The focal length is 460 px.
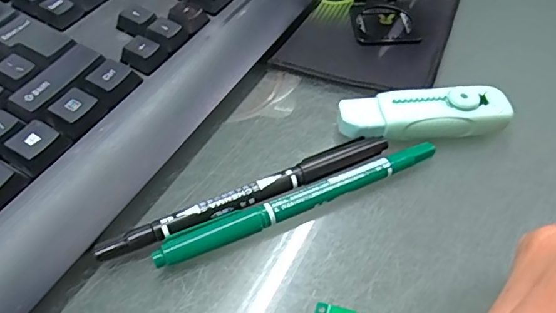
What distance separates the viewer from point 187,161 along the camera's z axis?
0.232 meters

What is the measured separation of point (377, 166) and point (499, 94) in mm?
81

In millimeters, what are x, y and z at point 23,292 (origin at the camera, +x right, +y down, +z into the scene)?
(-96, 51, 173)

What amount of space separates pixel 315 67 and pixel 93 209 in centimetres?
14.8

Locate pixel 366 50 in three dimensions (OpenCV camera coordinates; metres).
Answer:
(0.055, -0.066, 0.287)

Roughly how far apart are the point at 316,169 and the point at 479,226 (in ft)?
0.257

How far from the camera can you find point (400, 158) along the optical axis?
223mm

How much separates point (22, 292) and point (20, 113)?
0.079m

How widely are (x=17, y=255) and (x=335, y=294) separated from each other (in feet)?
0.412

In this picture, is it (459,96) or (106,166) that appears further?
(459,96)

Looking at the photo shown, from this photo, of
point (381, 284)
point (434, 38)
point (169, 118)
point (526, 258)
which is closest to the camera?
point (526, 258)

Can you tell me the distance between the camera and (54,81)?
0.218 meters

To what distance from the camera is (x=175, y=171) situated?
227 mm

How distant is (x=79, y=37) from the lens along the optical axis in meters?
0.243

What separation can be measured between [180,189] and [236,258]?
4.6 cm

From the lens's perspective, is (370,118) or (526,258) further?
(370,118)

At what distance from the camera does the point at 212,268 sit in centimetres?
19.4

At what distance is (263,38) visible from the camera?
10.98 inches

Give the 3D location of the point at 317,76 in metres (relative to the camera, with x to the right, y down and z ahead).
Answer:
(0.023, -0.047, 0.272)

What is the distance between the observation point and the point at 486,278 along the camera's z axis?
0.193 meters

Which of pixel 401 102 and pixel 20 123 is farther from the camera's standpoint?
pixel 401 102

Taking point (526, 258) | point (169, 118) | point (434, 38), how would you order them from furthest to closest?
point (434, 38)
point (169, 118)
point (526, 258)

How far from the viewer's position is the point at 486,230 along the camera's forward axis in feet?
0.681
